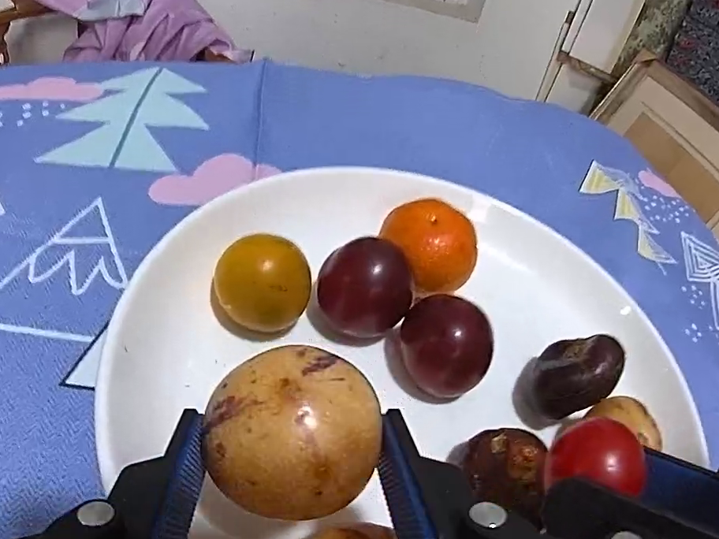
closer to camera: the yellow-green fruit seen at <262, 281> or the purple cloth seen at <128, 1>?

the yellow-green fruit

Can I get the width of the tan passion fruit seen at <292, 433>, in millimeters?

39 millimeters

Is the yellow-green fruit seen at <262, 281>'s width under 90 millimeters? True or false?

true

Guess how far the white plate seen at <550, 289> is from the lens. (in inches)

9.3 inches

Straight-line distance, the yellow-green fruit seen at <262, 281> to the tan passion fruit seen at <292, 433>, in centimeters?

8.5 centimeters

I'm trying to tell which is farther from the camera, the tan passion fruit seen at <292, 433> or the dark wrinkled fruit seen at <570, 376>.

the dark wrinkled fruit

